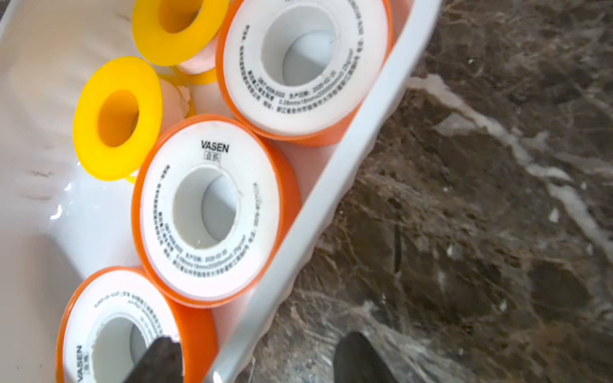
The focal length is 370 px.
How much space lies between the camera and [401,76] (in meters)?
0.089

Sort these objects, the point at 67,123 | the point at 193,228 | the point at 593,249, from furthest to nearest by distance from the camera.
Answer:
the point at 67,123, the point at 193,228, the point at 593,249

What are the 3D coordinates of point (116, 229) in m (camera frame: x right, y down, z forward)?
(-0.103, 0.019, 0.190)

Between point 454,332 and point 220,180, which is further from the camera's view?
point 220,180

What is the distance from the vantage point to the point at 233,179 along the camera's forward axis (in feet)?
0.474

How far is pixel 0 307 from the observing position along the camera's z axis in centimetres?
17.8

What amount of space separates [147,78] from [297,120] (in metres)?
0.077

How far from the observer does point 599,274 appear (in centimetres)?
13.3

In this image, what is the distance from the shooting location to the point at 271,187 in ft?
0.457

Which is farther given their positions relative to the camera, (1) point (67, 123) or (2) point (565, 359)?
(1) point (67, 123)

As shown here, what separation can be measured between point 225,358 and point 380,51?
0.338ft

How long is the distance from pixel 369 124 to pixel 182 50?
104 millimetres

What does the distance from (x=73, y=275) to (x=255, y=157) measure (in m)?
0.135

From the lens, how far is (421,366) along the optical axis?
0.482 feet

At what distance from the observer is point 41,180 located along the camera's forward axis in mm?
185

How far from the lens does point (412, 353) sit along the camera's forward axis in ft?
0.485

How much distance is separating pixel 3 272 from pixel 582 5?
0.929ft

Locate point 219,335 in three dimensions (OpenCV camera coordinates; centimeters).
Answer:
(-3.9, 5.8, 16.5)

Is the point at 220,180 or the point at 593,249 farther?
the point at 220,180

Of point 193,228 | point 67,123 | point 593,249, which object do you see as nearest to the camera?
point 593,249

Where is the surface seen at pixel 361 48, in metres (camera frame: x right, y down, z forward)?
(0.019, -0.048, 0.131)

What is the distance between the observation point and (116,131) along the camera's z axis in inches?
6.78

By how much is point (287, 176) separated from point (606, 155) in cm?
10.5
